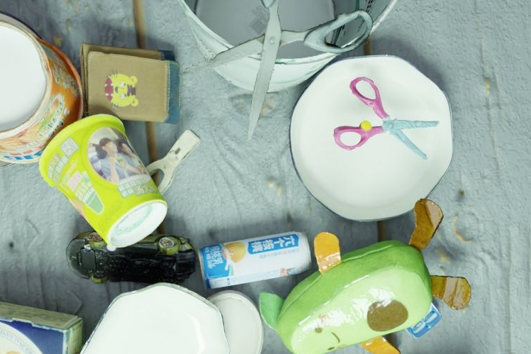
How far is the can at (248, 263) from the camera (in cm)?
80.6
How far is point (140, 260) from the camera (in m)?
0.775
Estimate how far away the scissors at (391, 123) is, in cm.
78.2
